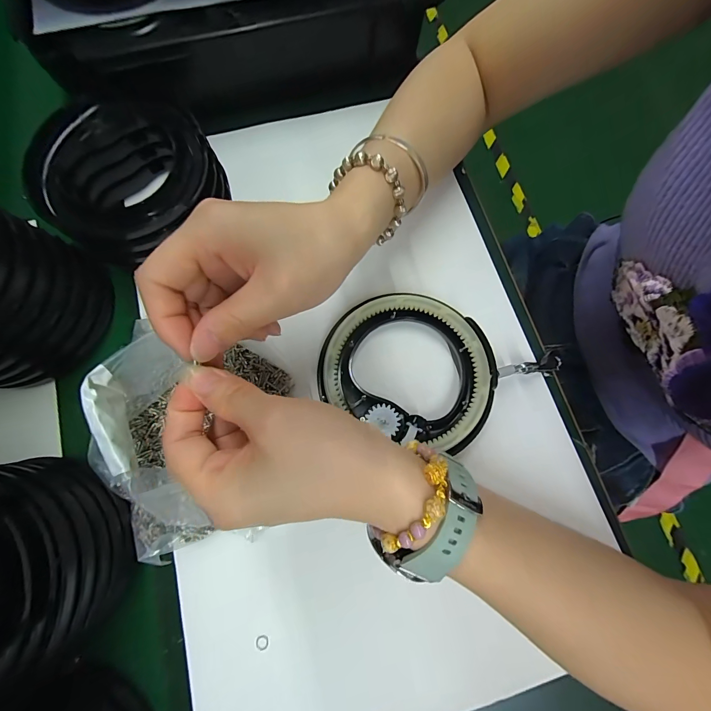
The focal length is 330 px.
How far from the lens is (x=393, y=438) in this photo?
234mm

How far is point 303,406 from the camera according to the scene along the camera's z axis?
14.4 centimetres

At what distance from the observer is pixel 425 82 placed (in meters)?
0.236

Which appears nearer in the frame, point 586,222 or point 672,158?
point 672,158

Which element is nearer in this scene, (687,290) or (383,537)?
(383,537)

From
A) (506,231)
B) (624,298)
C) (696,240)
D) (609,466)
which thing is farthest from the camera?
(506,231)

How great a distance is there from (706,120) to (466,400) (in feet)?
0.647

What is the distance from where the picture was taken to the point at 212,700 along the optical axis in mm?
239

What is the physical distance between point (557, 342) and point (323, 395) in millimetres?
250

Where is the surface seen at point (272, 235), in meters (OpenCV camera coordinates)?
(-0.037, -0.054, 0.148)

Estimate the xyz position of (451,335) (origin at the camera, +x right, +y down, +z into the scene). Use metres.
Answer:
(0.077, -0.016, 0.260)

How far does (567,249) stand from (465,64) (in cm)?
22.8

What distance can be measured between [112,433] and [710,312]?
30.7 centimetres

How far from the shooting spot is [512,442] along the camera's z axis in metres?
0.254

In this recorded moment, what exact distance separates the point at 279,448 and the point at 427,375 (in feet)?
0.560

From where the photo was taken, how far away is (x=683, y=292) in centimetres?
18.8

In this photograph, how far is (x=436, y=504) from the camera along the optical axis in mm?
136

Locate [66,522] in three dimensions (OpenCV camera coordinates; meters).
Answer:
(-0.164, 0.094, 0.186)

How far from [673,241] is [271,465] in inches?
9.70

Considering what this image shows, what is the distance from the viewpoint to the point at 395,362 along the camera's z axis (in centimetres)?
27.8

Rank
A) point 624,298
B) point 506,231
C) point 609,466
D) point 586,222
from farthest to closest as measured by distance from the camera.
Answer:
1. point 506,231
2. point 586,222
3. point 609,466
4. point 624,298

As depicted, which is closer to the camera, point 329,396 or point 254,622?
point 329,396

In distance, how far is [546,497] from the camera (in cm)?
23.5
